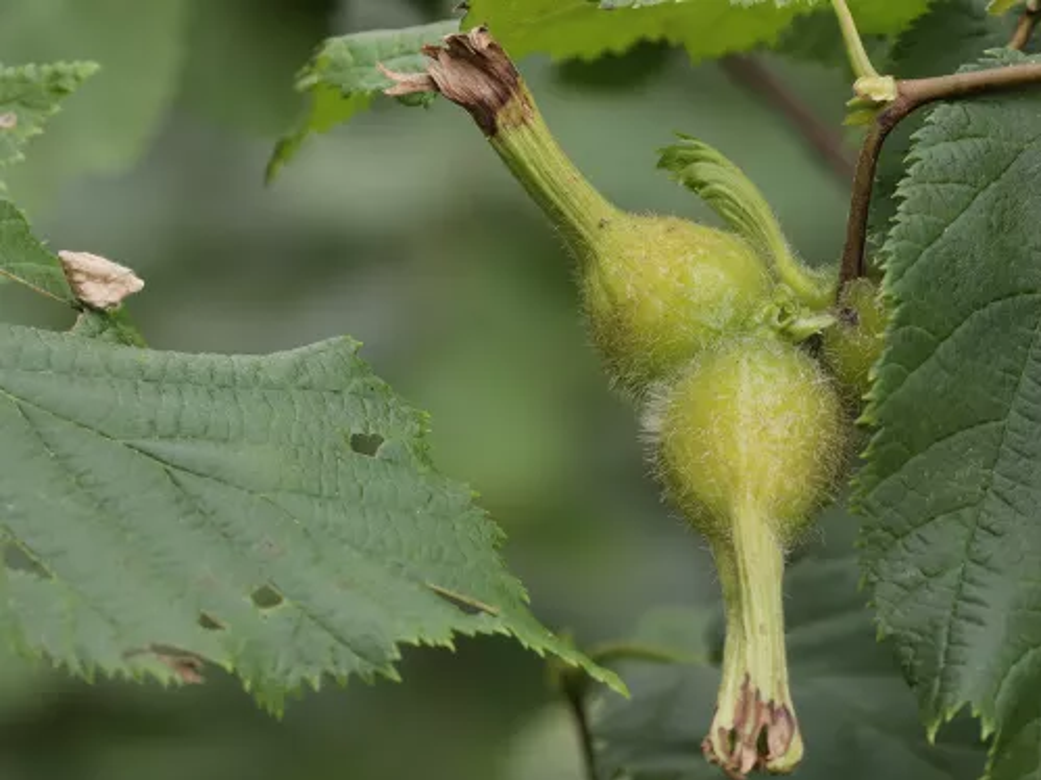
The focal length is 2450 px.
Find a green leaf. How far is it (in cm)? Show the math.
Position in the image: (353, 80)
Edge pixels: (265, 172), (451, 21)
Size in pixels = √((451 − 265)² + (172 − 21)²) = 240 px
Actual size ≈ 2.6 cm
Depth = focal length × actual size ÷ size in pixels = 2450 × 2.6 ÷ 240 = 26.5 cm
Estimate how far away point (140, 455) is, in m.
0.23
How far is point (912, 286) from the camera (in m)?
0.22
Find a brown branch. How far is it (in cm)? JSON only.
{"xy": [916, 101], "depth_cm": 23.1}
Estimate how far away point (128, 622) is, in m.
0.21
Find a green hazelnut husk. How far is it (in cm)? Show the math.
Position in the image: (752, 516)
Edge pixels: (752, 336), (752, 770)
Size in pixels = 770 − 336 = 434 px
Actual size ≈ 4.1 cm
Depth = focal length × actual size ÷ size in pixels = 2450 × 4.1 ÷ 434 = 23.1 cm
